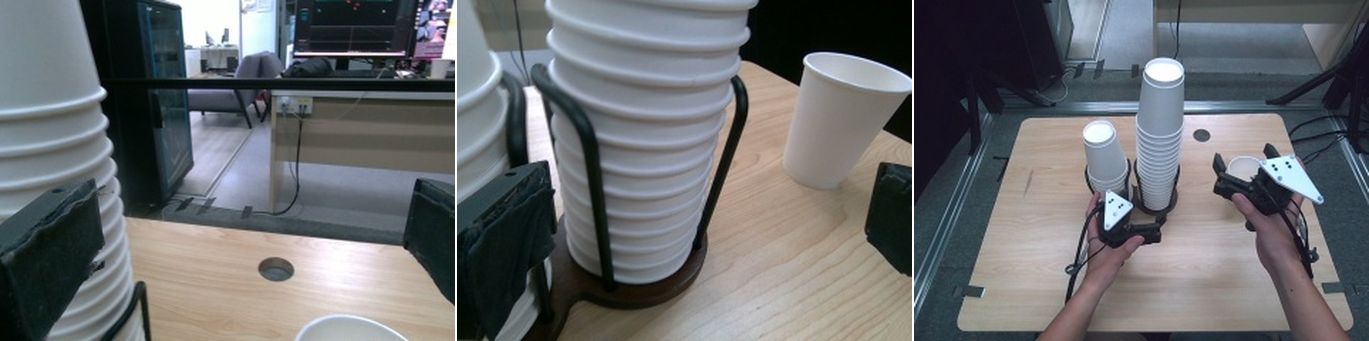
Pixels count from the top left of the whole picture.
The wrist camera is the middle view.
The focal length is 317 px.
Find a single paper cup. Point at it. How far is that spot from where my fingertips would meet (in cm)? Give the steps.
Where the fingertips would meet: pixel (704, 188), depth ≈ 11.4 cm
Single paper cup: pixel (841, 114), depth ≈ 25.6 cm
Ahead = object depth − fingertip depth = 25.6 − 11.4 = 14.2 cm
Right of the fingertips ≈ 12.3 cm
Down from the fingertips ≈ -5.0 cm
Total distance = √(ahead² + right² + down²) = √(14.2² + 12.3² + (-5.0)²) = 19.4 cm
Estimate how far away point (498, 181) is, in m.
0.075
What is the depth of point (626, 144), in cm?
12.9
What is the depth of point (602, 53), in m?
0.111
